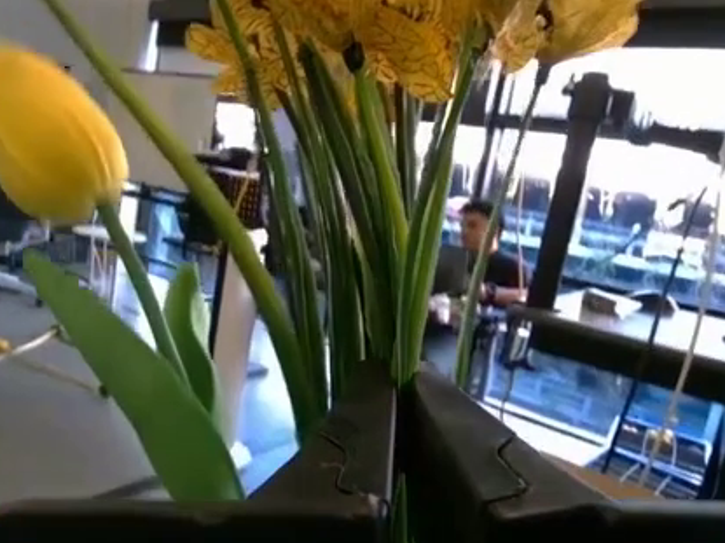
distance from camera to the spot at pixel (643,360)	85 cm
distance from camera to the spot at pixel (20,325)	357 cm
distance from camera to the yellow tulip near (48,130)	14 cm
distance from camera to the spot at pixel (262,428)	266 cm
distance from camera to the spot at pixel (413,72)	11 cm
distance from camera to the spot at pixel (365,384)	9 cm
sensor-to-spot at pixel (386,416) distance	8 cm
depth to the spot at pixel (441,486)	7 cm
